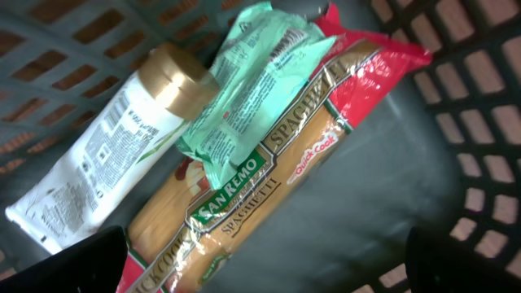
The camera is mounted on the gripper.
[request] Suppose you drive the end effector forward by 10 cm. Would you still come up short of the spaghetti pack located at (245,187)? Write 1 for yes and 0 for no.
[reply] 0
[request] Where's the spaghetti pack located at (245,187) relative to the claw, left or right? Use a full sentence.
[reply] In this image, the spaghetti pack located at (245,187) sits on the gripper's left.
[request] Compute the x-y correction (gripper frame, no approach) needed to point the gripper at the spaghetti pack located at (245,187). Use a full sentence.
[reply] Aligning the claw with the spaghetti pack located at (245,187) in the gripper's own frame takes 1.0 cm left and 3.3 cm down.
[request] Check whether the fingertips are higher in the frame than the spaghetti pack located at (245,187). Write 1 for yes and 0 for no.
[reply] 0.
